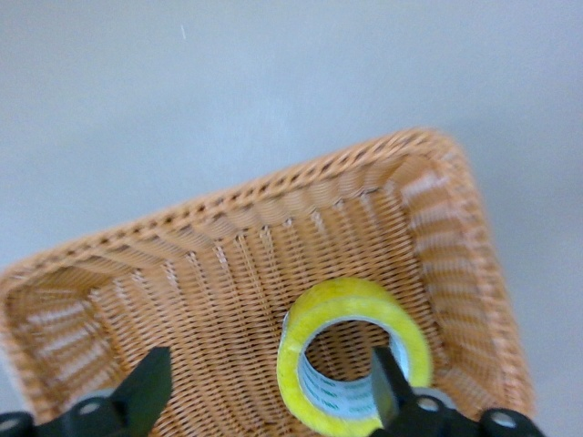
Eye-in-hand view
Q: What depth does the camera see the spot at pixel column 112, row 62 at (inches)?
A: 11.1
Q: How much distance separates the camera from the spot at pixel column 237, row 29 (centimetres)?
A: 28.0
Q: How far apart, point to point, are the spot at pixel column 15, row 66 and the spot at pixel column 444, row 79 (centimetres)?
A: 34.5
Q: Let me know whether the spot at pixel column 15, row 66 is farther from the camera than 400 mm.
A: no
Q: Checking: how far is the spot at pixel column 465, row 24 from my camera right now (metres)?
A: 0.282
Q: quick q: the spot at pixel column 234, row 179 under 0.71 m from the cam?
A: yes
